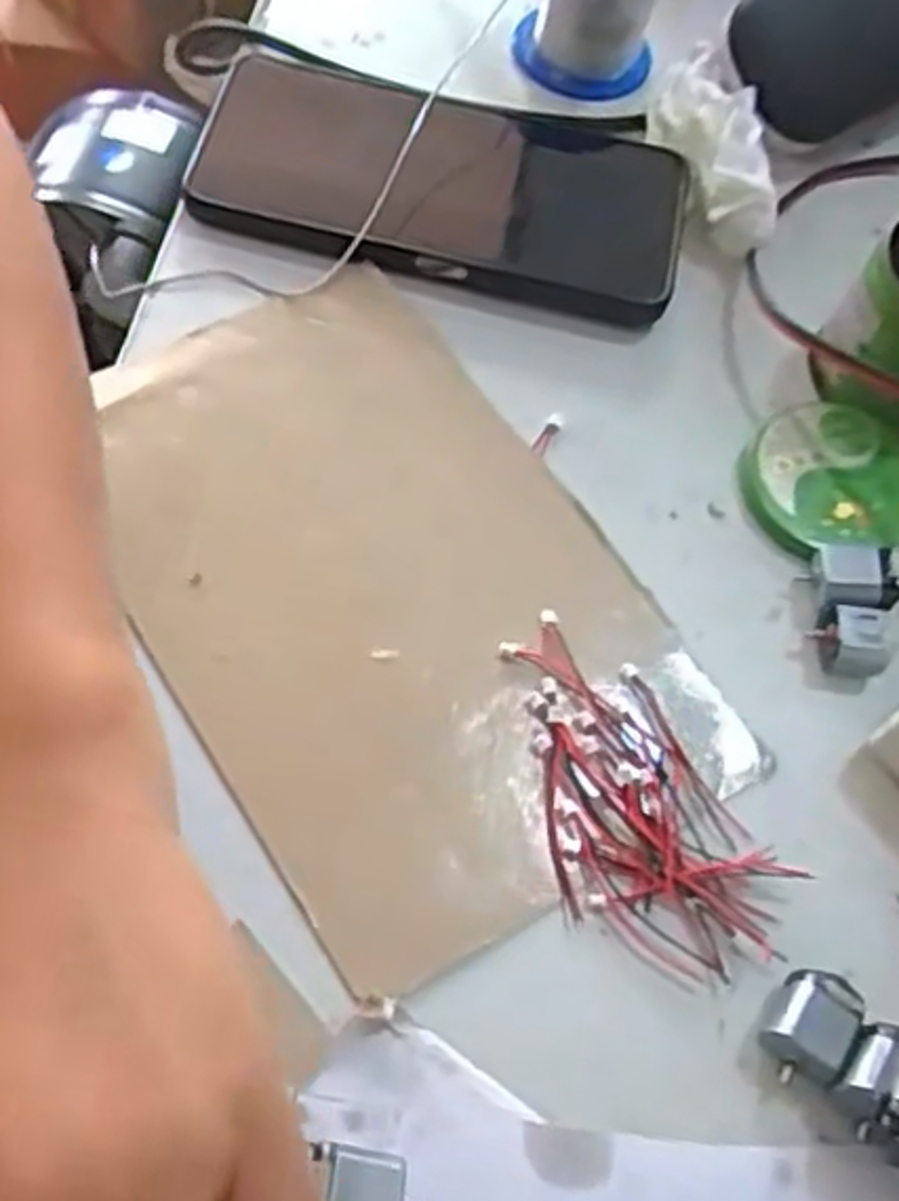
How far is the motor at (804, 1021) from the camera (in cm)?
28.8
